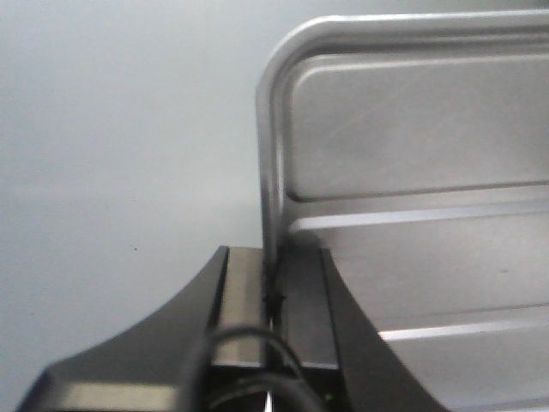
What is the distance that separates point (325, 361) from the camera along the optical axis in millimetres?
74

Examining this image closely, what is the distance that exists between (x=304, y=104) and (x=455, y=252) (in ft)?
0.221

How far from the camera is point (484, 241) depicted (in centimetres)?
12.8

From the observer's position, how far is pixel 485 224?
0.412 feet

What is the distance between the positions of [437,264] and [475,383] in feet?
0.180

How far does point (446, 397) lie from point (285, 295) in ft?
0.316

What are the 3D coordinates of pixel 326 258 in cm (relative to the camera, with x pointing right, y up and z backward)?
(1.6, -1.9, -11.1)

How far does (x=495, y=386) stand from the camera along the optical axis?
153mm

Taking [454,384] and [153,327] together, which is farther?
[454,384]

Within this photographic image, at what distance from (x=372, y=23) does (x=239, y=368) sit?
0.077 m

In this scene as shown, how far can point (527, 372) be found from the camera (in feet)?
0.497

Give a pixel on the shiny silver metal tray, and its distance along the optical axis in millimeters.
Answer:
(412, 138), 112 millimeters

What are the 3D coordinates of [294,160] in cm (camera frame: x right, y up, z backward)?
(0.8, 0.7, -10.9)

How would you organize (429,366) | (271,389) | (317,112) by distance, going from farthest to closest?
(429,366) → (317,112) → (271,389)

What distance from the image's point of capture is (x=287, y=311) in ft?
0.291

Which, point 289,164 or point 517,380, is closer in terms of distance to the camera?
point 289,164

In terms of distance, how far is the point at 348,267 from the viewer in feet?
0.415

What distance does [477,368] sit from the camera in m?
0.148
